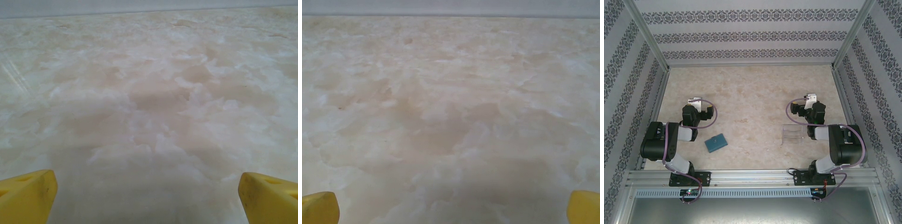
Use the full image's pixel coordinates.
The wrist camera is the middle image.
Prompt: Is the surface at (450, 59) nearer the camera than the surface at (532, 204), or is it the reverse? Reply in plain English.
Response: The surface at (532, 204) is in front.

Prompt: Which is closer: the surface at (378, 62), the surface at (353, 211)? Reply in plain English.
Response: The surface at (353, 211) is closest.

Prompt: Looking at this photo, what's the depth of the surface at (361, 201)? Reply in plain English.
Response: 18.5 cm from the camera.

